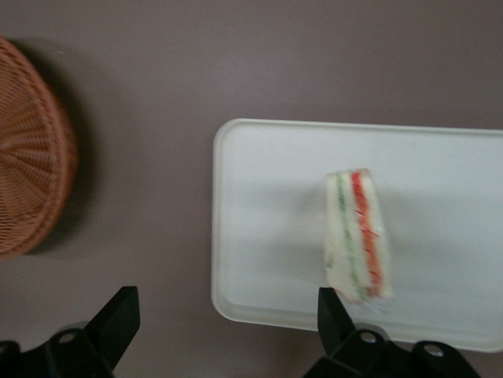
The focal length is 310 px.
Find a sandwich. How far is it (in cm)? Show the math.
Position in the image: (357, 235)
Edges: (348, 171), (361, 301)
Apparent size = √((361 − 348)² + (301 − 171)²) = 131 px
Actual size ≈ 14.8 cm
Distance from the camera = focal length × actual size / apparent size = 310 × 14.8 / 131 = 35.0 cm
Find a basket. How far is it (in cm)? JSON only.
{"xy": [31, 190], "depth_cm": 41.0}
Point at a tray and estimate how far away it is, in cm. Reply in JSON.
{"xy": [267, 237], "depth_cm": 39.2}
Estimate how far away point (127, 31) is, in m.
0.365
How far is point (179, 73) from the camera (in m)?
0.367
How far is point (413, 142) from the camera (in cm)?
34.5
